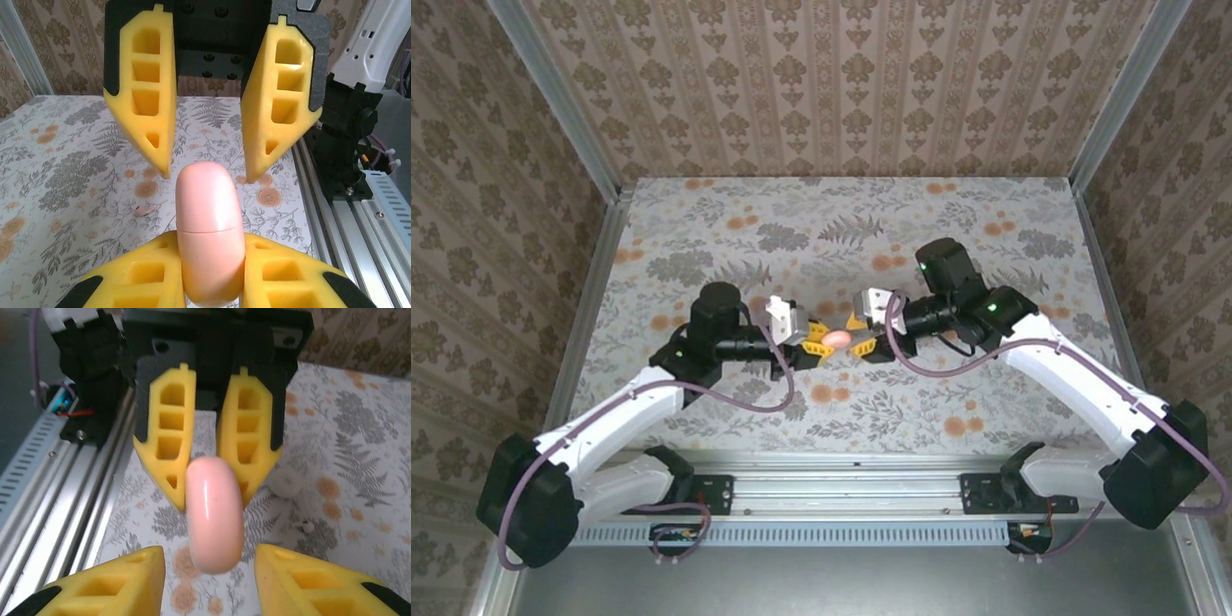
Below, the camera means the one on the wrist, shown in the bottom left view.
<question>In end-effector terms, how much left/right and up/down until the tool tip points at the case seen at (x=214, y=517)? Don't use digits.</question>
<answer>right by zero centimetres; up by two centimetres</answer>
